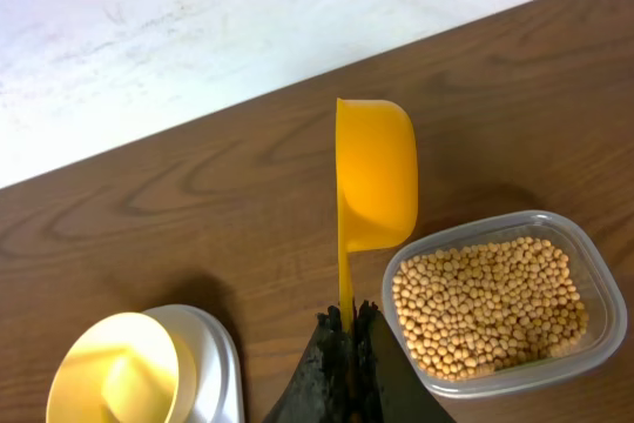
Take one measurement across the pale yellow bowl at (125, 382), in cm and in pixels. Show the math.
True size ≈ 11.3 cm
Opposite edges: (60, 367), (194, 367)
Size in pixels = 194 − 60 = 134 px
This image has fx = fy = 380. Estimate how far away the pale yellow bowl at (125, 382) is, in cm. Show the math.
Distance from the camera = focal length × true size ÷ size in pixels = 380 × 11.3 ÷ 134 = 32.0 cm
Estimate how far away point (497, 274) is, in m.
0.303
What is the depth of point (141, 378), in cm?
33.9
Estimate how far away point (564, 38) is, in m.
0.453
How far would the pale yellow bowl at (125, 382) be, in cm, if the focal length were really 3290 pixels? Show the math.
Distance from the camera = focal length × true size ÷ size in pixels = 3290 × 11.3 ÷ 134 = 277.4 cm
